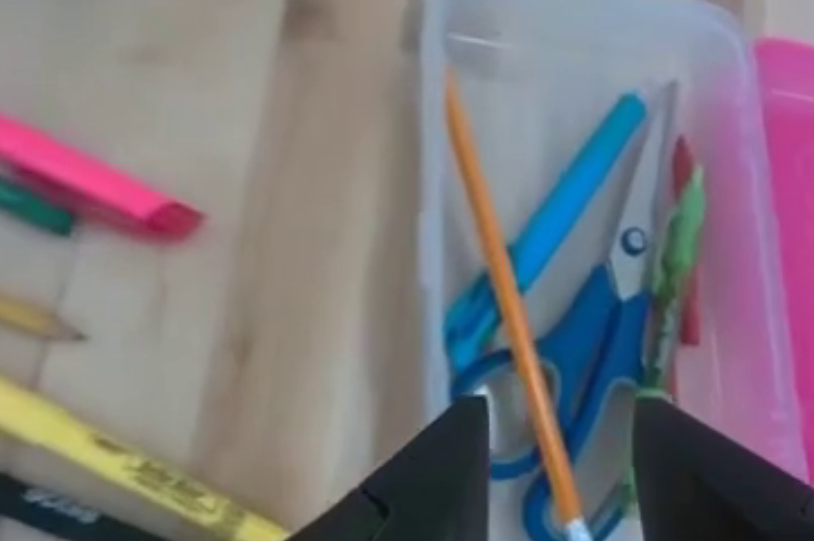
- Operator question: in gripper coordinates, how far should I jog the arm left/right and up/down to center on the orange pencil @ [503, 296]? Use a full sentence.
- The sideways and vertical offset from the gripper's axis to the orange pencil @ [503, 296] is 0.007 m left and 0.029 m down.
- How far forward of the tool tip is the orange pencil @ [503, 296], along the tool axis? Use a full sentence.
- The fingertips would come level with the orange pencil @ [503, 296] after a forward move of 0.133 m.
